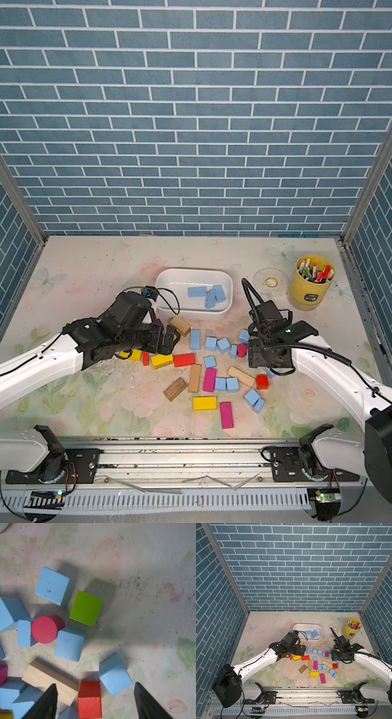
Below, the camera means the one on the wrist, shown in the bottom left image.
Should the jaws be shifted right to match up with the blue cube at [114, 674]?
Yes.
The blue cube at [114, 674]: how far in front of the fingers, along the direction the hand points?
1.1 in.
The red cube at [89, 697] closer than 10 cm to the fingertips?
Yes.
